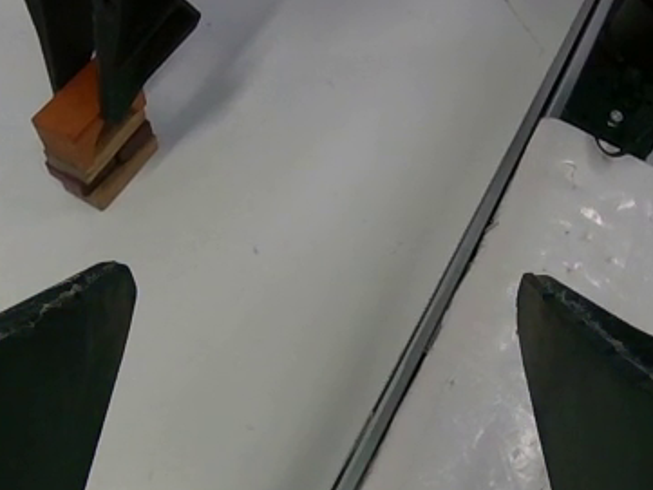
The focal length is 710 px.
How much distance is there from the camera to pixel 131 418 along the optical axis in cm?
39.6

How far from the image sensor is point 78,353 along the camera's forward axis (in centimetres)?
12.6

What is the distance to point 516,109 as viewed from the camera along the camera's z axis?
522 millimetres

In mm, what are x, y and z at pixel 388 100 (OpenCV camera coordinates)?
(45, -106, 513)

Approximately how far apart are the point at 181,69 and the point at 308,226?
0.505ft

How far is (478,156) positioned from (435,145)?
0.104 feet

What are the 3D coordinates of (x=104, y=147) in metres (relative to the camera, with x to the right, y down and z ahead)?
(-0.130, -0.057, 0.417)

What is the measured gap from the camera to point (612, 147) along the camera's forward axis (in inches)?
19.73

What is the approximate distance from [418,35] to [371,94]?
7.4 centimetres

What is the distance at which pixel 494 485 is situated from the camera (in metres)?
0.396

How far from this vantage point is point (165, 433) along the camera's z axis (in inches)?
15.53

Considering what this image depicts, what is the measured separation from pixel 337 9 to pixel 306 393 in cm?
30.2

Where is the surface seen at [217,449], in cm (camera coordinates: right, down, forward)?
(-5.9, 11.0, 39.3)

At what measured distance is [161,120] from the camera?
48.5 centimetres

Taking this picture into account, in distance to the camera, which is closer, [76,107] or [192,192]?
[76,107]

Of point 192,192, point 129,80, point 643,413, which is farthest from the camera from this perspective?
point 192,192

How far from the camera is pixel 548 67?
54.4 centimetres

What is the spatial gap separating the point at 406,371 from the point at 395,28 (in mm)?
273

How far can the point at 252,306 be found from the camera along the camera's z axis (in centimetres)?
43.2

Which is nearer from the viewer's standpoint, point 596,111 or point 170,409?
point 170,409

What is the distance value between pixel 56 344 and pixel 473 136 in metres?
0.428

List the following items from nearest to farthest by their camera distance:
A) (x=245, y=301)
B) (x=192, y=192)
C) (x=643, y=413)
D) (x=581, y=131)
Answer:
(x=643, y=413), (x=245, y=301), (x=192, y=192), (x=581, y=131)

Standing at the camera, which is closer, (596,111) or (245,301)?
(245,301)
